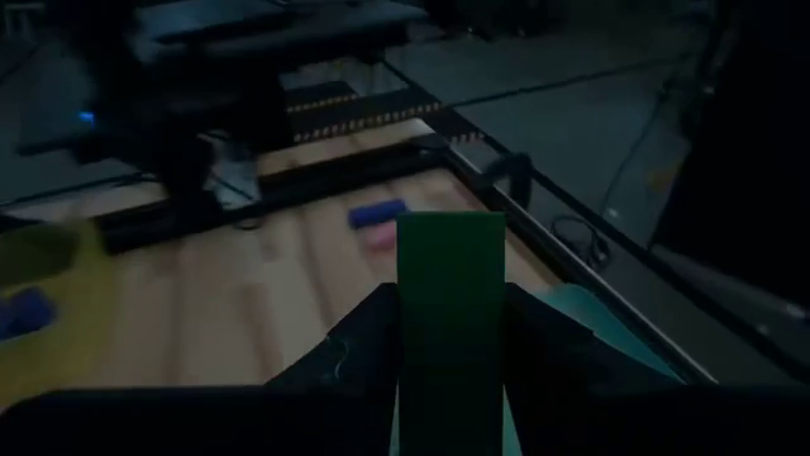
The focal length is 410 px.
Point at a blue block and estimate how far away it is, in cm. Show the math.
Pixel: (367, 215)
Edge pixels: (348, 220), (407, 206)
Span in the image = √((407 - 348)² + (220 - 206)²) = 61 px
Actual span ≈ 7.8 cm
Depth = focal length × actual span / span in the image = 410 × 7.8 / 61 = 52.4 cm
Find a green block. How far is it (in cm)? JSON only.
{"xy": [448, 242], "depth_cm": 9.2}
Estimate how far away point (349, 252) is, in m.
0.490
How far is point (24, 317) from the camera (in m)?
0.410
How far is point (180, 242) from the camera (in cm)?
52.2
